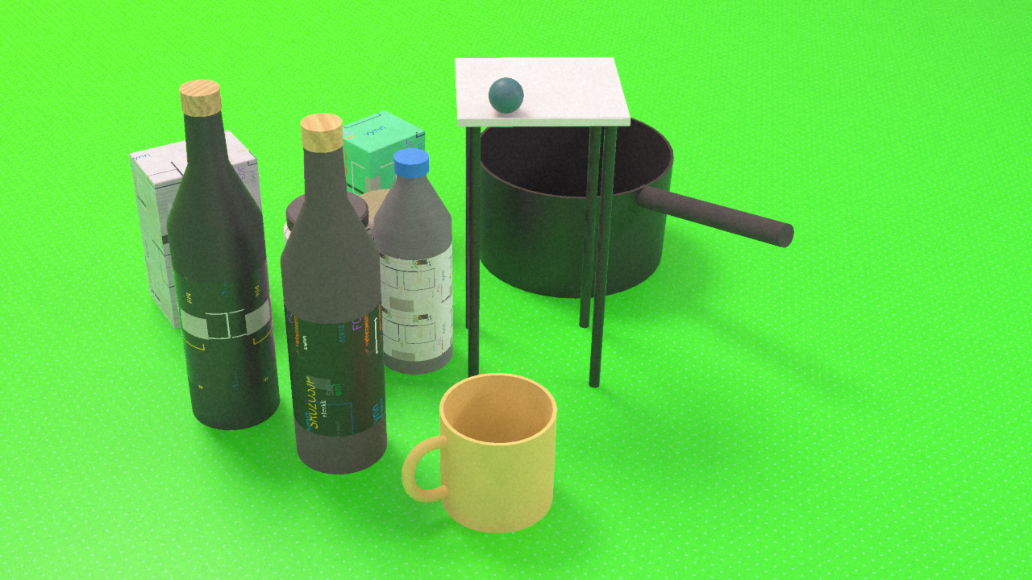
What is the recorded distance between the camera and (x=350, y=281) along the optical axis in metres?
1.013

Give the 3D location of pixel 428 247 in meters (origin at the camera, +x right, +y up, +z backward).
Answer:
(-0.075, 0.036, -1.157)

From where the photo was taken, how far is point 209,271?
1067mm

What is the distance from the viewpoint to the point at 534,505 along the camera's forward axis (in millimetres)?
1054

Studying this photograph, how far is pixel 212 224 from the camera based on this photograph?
1.051m

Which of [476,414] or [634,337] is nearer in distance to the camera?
[476,414]

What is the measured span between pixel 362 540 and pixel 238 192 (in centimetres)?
28.8

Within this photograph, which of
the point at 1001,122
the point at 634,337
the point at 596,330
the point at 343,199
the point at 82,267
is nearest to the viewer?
the point at 343,199

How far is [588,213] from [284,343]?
309mm

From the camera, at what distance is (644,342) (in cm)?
127.6

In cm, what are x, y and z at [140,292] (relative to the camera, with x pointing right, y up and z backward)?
(-36.9, -0.3, -133.0)

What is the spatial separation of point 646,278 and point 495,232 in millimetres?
161

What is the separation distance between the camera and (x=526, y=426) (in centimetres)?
110.1

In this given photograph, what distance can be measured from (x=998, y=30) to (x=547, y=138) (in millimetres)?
857

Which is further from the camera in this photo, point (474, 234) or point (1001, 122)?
point (1001, 122)

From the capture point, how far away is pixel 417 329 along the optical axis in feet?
3.937

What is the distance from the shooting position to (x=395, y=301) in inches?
46.74
